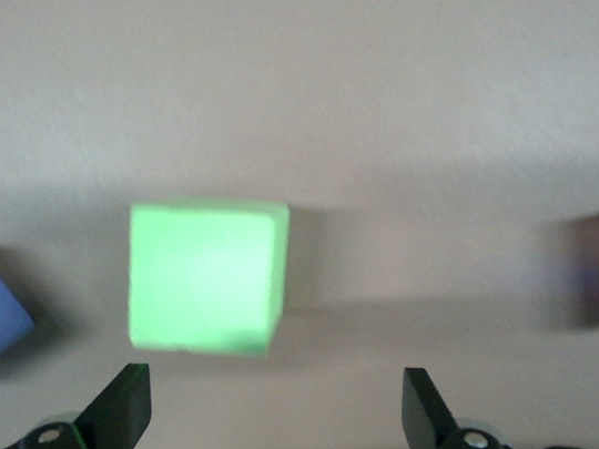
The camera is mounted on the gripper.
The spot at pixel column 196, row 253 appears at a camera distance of 178 mm.
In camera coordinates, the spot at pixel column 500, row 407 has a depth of 241 mm.
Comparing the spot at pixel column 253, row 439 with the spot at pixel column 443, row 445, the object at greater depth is the spot at pixel column 253, row 439.
